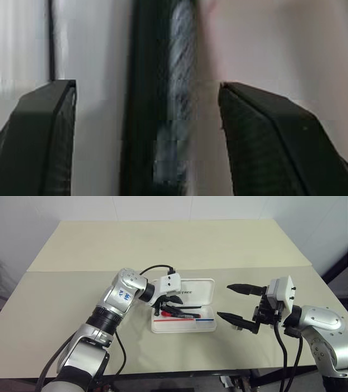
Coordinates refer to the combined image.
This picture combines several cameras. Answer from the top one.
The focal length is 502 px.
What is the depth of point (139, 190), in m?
0.123
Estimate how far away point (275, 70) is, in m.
0.145
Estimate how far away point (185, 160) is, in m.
0.127
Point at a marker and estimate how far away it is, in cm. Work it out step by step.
Location: (157, 137)
Edge pixels: (122, 149), (186, 153)
Apparent span = sqrt((186 - 122)**2 + (153 - 149)**2) = 64 px
Real span ~ 1.6 cm
Depth = focal length * real span / apparent span = 502 * 1.6 / 64 = 12.6 cm
